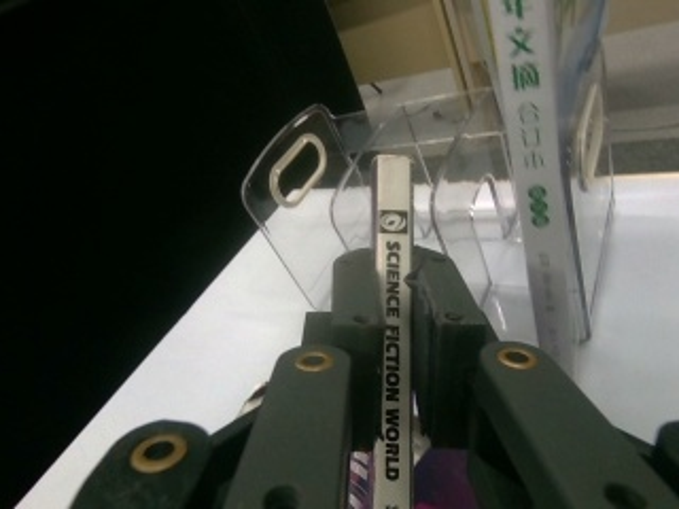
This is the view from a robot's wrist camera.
If I drew a straight line from the point at (382,30) to the upright book at pixel (535,160), how long would it be?

Approximately 170.2 centimetres.

If I drew a straight line from the point at (310,191) to the point at (399,187), how long would it be?

Approximately 33.0 centimetres.

If I drew a straight line from the point at (561,132) to the point at (200,126), how long would it be?

Approximately 140.6 centimetres.

If I drew a straight line from the point at (136,278) to the point at (155,219), how long would it be?

Approximately 18.0 centimetres.

What distance is the point at (561,132) from the camera at?

Approximately 16.6 centimetres.

What is the depth value of the upright book at pixel (535,160)?

Approximately 17.1 centimetres.

Camera distance of the point at (310,191)?

Approximately 44.0 centimetres.

Can you tell how far the point at (399,187) is from the camera?

Approximately 11.6 centimetres.

